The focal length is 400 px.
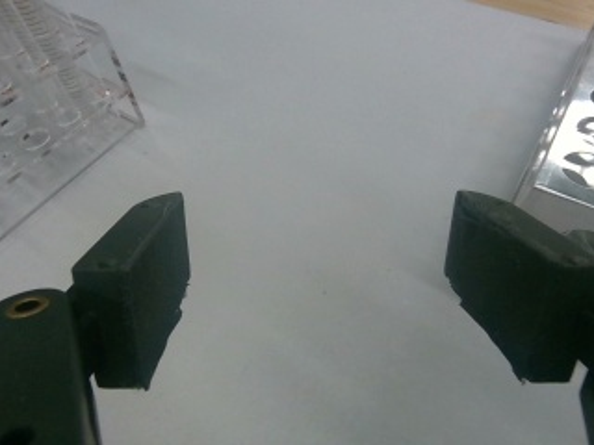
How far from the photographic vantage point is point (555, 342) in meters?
0.073

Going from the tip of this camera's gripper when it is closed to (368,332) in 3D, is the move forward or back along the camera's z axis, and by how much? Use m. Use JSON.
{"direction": "forward", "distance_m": 0.082}

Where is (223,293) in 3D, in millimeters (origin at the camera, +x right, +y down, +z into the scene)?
(-38, 37, 210)

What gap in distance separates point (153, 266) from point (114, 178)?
20.6cm

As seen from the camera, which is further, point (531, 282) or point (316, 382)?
point (316, 382)

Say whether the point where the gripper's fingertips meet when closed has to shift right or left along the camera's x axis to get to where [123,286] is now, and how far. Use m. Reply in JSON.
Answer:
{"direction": "left", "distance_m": 0.036}

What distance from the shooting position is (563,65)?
0.303 metres

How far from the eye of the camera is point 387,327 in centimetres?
19.6

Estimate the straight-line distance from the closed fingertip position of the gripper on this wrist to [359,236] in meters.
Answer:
0.117

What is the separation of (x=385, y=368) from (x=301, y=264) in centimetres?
6.7

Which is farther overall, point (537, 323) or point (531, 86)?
point (531, 86)

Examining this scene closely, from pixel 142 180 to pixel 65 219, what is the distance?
0.050 m

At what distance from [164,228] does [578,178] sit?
0.487 ft

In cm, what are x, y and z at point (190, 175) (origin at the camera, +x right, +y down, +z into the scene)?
(-6.9, -3.0, 25.8)

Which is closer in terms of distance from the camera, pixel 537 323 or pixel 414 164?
pixel 537 323

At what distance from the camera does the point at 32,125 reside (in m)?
0.221

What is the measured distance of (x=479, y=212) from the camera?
3.39 inches

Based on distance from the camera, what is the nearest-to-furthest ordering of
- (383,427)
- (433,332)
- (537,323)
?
(537,323)
(383,427)
(433,332)

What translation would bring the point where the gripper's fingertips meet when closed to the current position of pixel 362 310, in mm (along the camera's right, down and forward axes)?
(26, 37, 89)

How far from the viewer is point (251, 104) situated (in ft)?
0.968

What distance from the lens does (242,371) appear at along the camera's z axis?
0.612 ft

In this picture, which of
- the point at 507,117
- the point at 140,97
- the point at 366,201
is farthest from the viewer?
the point at 140,97

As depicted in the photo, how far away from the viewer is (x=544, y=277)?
70mm

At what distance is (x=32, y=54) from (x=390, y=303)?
0.235 m

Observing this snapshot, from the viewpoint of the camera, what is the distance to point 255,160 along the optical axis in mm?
263

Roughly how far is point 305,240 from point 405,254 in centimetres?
5.5

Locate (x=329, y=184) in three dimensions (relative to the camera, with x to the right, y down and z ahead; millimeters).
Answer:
(20, -23, 249)
